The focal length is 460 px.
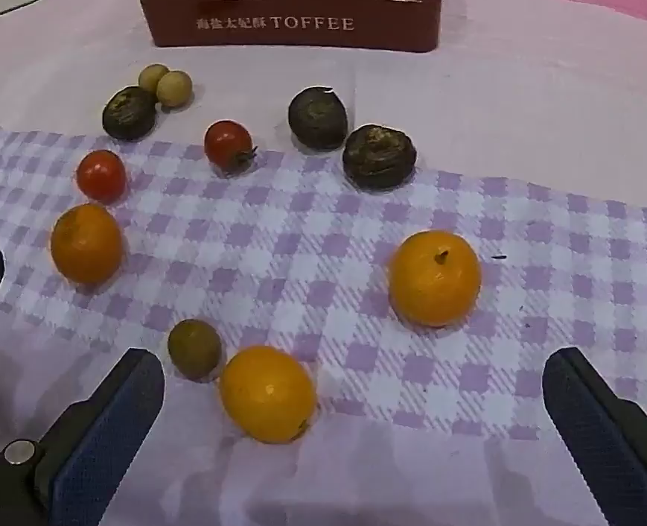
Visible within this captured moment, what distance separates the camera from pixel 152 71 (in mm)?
285

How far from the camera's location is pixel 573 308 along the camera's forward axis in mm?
201

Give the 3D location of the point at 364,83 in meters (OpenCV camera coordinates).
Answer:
(0.026, -0.118, 0.287)

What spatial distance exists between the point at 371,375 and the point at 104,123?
0.231 meters

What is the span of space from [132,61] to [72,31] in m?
0.128

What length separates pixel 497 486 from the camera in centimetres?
16.8

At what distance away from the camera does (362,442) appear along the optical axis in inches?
7.24

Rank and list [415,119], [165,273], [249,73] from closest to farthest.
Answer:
[165,273], [415,119], [249,73]

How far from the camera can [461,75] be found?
0.285 m

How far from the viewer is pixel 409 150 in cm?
23.2

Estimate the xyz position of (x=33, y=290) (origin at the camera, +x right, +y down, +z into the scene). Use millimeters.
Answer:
(-171, 20, 232)

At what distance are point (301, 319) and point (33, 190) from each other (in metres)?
0.212

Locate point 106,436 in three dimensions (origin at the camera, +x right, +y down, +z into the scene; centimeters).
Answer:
(-4.3, 3.5, 7.9)

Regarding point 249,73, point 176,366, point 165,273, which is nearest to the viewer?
point 176,366

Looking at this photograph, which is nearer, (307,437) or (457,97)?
(307,437)

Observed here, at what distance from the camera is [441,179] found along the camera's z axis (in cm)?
24.4

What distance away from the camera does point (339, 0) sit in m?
0.275

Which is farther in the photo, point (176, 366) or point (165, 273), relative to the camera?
point (165, 273)

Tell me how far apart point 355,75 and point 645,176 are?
20.5 centimetres

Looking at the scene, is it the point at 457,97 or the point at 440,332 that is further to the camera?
the point at 457,97

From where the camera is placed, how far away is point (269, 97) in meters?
0.288

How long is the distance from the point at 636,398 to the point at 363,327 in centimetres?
13.8

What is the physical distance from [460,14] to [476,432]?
0.314m
